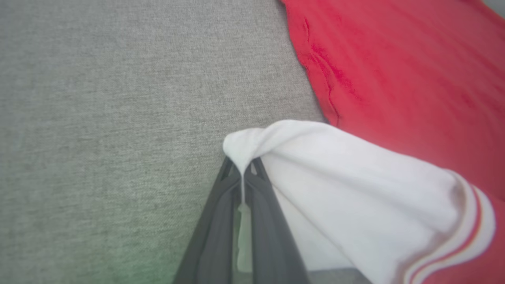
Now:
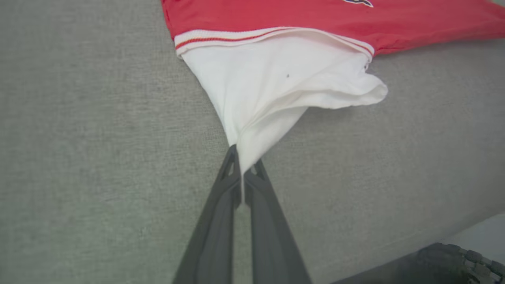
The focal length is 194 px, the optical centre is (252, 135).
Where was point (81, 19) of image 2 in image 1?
[43, 83]
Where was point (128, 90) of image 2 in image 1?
[108, 210]
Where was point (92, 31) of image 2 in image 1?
[57, 104]
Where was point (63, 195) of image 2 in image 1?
out of view
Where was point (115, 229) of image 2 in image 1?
out of view
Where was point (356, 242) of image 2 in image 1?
out of view
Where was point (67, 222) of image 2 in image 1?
out of view
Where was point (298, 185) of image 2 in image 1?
out of view
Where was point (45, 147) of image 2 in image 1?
out of view
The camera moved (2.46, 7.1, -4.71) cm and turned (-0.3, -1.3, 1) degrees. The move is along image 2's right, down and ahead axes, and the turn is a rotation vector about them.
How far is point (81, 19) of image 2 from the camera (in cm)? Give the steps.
In image 1: (43, 83)
Lens distortion: too large to triangulate
Depth by eye: about 16.0 cm
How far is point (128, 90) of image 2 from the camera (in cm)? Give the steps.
In image 1: (108, 210)
Lens distortion: small
Without the rotation = (108, 210) rotated by (0.3, 1.3, -1) degrees = (116, 210)
Disparity in y = 210 - 90 = 120 px
Pixels from centre = 210 - 135 = 75 px
Depth = (focal length * move down - pixels from centre * move ahead) / disparity = (194 * 7.1 - 75 * (-4.71)) / 120 = (1377.4 - (-353.25)) / 120 = 1730.65 / 120 = 14.4 cm
